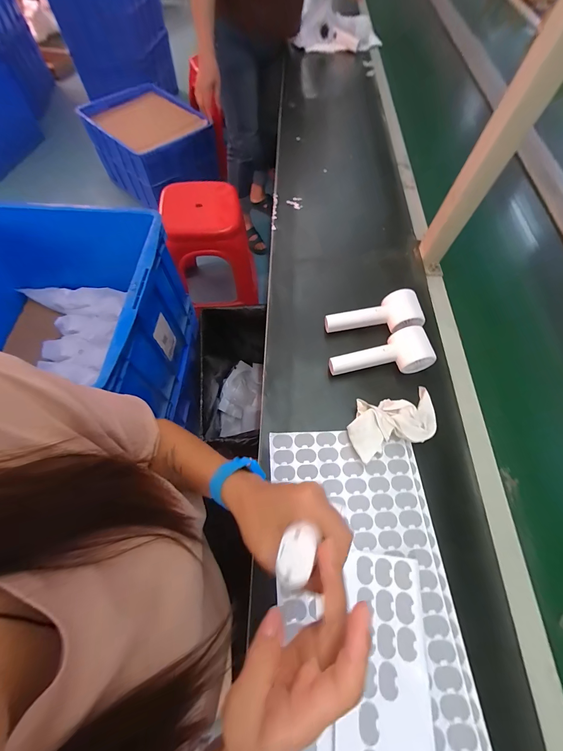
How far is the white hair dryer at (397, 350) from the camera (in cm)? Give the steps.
Endpoints: (332, 375), (427, 335)
True size ~ 16.7 cm
Size in pixels = sqrt((427 - 332)**2 + (375 - 335)**2) = 103 px
Focal length ~ 290 px
Distance from the camera = focal length * true size / size in pixels = 290 * 16.7 / 103 = 47.0 cm
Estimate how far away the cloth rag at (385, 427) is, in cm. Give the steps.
Endpoints: (347, 435), (433, 404)
True size ~ 13.1 cm
Size in pixels = sqrt((433 - 347)**2 + (435 - 404)**2) = 91 px
Distance from the camera = focal length * true size / size in pixels = 290 * 13.1 / 91 = 41.7 cm
